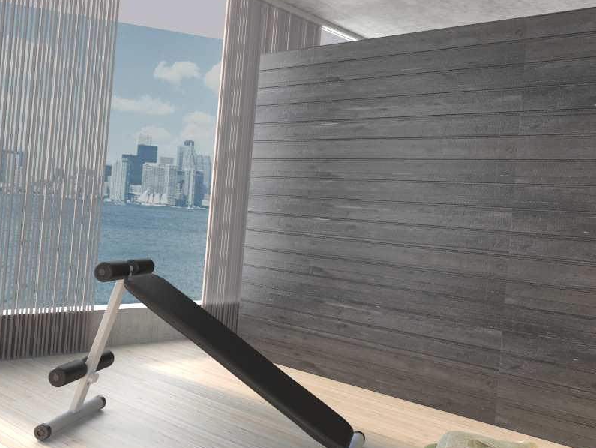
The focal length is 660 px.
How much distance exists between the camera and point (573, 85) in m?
3.26

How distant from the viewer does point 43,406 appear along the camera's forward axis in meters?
3.20

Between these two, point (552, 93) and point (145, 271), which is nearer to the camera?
point (145, 271)

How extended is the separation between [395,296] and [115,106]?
30759mm

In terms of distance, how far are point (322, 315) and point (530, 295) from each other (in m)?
1.38

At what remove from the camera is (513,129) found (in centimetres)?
346

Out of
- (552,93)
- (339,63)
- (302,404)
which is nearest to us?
(302,404)

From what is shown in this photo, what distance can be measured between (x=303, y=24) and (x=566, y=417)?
391 cm

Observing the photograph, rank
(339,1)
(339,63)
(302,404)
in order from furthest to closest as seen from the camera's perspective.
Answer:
(339,1), (339,63), (302,404)

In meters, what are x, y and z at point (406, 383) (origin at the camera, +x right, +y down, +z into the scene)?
(0.63, 0.92, 3.82)

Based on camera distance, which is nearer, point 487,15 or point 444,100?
point 444,100

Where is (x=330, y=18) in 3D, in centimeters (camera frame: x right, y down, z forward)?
(28, -180, 582)

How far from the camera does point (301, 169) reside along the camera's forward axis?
4442 mm

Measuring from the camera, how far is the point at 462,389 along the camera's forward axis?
141 inches

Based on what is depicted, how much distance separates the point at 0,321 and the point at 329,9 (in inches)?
138

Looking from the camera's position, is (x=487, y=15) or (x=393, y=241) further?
(x=487, y=15)

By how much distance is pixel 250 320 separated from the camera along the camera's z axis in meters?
4.69

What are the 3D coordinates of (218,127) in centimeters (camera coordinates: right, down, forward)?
(-61, -74, 512)

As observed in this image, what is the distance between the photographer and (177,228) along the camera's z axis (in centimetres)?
3364

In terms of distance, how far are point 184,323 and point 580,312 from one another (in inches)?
74.3

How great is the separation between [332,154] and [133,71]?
1199 inches

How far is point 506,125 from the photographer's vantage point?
3484mm

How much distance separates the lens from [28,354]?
412 cm
